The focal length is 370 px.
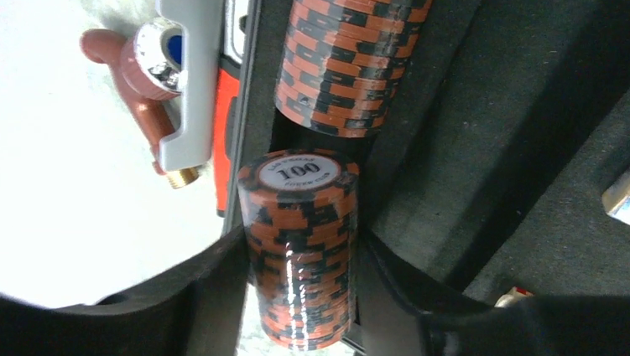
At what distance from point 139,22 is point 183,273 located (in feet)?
0.59

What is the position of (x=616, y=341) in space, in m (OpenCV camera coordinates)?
(0.026, 0.014, 0.030)

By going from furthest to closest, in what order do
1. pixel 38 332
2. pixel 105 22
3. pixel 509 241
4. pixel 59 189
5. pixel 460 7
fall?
pixel 59 189
pixel 105 22
pixel 509 241
pixel 460 7
pixel 38 332

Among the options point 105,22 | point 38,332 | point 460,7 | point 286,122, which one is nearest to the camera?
point 38,332

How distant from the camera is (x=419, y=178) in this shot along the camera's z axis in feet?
0.47

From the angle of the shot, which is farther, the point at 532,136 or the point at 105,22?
the point at 105,22

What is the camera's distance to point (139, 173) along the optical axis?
0.29m

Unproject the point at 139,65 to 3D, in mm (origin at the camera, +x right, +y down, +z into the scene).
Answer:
(-91, -58, 189)

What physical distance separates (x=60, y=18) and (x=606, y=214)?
0.30 m

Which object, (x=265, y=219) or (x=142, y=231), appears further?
(x=142, y=231)

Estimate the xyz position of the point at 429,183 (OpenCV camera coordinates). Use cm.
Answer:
(4.5, 0.2, 14.3)

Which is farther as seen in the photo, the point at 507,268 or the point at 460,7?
the point at 507,268

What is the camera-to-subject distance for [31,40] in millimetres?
229

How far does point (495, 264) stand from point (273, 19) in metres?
0.11

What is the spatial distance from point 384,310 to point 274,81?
0.09 meters

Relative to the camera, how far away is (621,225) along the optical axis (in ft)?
0.32

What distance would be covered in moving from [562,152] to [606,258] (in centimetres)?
3.3

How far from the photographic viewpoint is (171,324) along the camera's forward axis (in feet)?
0.22

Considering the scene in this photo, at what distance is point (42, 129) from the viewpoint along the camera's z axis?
0.839 feet

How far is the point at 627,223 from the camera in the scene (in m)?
0.09

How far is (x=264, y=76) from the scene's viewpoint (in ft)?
0.42

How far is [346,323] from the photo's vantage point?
0.453 ft

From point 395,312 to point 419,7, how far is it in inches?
2.94
